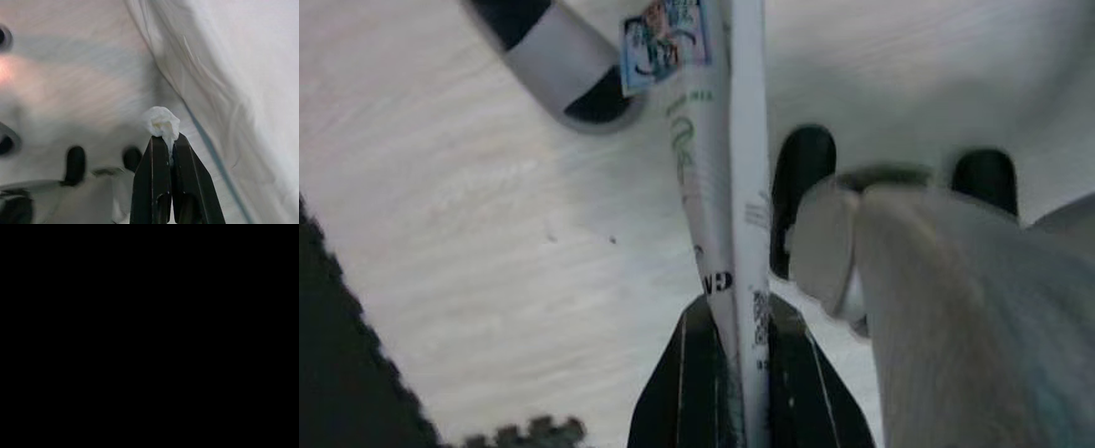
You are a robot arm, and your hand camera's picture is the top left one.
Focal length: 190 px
Determine whether the point at (x=12, y=35) is positioned farther from the camera than the point at (x=147, y=29).
a) No b) Yes
b) Yes
What's the camera depth reading for the point at (x=113, y=55)?
a) 71 centimeters b) 16 centimeters c) 149 centimeters d) 34 centimeters
a) 71 centimeters
What's the depth of the point at (x=3, y=41) in this frame?
a) 75 centimeters b) 229 centimeters c) 131 centimeters
a) 75 centimeters
If I drew a straight line from the point at (x=118, y=67) to the point at (x=147, y=29), how long would it be?
a) 20 centimeters b) 11 centimeters c) 6 centimeters d) 3 centimeters
a) 20 centimeters
Need depth of the point at (x=145, y=49) from the camera.
a) 456 centimeters b) 70 centimeters c) 130 centimeters d) 244 centimeters
b) 70 centimeters
Quick one: depth of the point at (x=118, y=67)?
a) 36 centimeters b) 70 centimeters
b) 70 centimeters
How far from the point at (x=113, y=55) is the point at (x=12, y=35)?
a) 22 centimeters b) 43 centimeters c) 12 centimeters d) 6 centimeters
b) 43 centimeters
I want to know how far the point at (x=3, y=41) is from the point at (x=145, y=49).
a) 57 centimeters b) 112 centimeters
a) 57 centimeters
